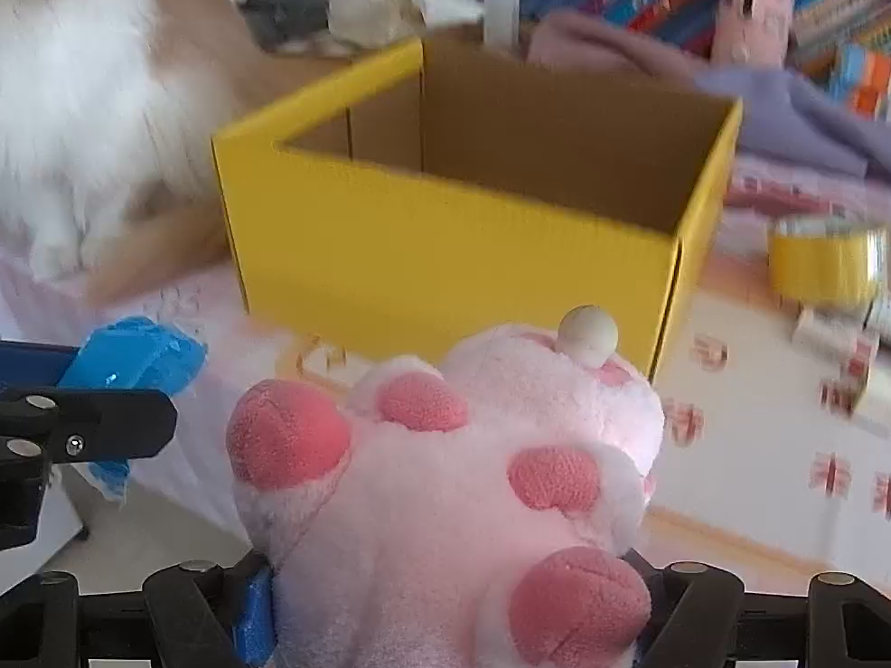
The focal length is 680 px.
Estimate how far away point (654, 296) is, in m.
0.256
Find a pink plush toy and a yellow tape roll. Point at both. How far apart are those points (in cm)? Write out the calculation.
Pink plush toy: pixel (445, 522), depth ≈ 9.8 cm
Yellow tape roll: pixel (826, 261), depth ≈ 36.4 cm
Difference in the image plane ≈ 25.5 cm
Depth difference = 36.4 − 9.8 = 26.6 cm
Straight-line distance = √(difference in the image plane² + depth difference²) = √(25.5² + 26.6²) = 36.8 cm
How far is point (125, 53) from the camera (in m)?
0.348
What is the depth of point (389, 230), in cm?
30.2
